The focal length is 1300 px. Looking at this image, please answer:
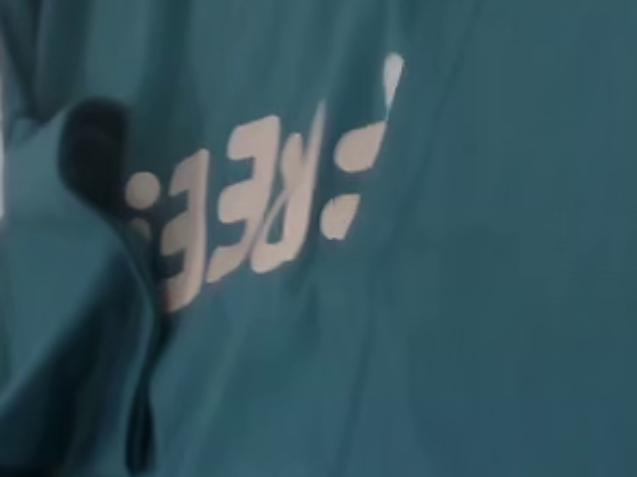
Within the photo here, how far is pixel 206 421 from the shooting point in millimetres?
384

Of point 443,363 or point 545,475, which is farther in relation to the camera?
point 443,363

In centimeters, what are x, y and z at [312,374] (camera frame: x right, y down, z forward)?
(-0.2, 3.6, 34.1)

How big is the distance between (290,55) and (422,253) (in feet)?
0.38

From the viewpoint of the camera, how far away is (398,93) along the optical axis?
34.1cm

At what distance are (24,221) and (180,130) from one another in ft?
0.29

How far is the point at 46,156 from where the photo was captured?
1.549 feet

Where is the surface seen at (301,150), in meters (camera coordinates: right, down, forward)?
(-0.005, -0.026, 0.382)

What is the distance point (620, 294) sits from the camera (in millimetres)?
250

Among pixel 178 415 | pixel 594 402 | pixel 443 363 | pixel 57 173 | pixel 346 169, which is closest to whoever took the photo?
pixel 594 402

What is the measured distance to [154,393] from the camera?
16.42 inches

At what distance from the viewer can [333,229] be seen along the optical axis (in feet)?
1.15

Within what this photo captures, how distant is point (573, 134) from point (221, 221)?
167 mm

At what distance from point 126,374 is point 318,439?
4.73 inches

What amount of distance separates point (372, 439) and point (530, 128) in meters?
0.08

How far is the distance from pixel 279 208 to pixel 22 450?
4.80 inches

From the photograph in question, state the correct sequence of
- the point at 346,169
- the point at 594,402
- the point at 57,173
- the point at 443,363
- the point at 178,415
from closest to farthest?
the point at 594,402 < the point at 443,363 < the point at 346,169 < the point at 178,415 < the point at 57,173

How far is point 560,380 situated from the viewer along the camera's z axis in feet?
0.85

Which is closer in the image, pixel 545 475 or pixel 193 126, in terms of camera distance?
pixel 545 475

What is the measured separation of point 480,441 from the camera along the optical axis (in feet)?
0.90

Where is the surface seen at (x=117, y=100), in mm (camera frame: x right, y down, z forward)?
(-76, -52, 507)

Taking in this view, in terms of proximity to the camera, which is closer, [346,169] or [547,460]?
[547,460]

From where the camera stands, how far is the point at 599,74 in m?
0.27
